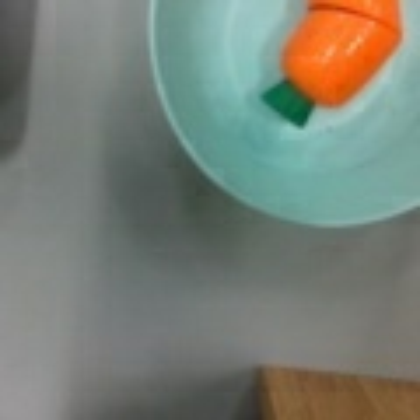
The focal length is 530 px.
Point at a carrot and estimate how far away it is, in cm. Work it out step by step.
Location: (341, 47)
Edges: (292, 36), (373, 76)
Size in the image = sqrt((373 - 292)^2 + (76 - 36)^2) = 90 px
True size: about 3.3 cm
Distance from the camera = focal length * true size / size in the image = 530 * 3.3 / 90 = 19.4 cm
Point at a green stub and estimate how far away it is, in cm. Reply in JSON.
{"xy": [285, 99], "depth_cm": 20.0}
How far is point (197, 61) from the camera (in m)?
0.208
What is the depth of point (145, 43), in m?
0.217
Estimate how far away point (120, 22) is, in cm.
21.4
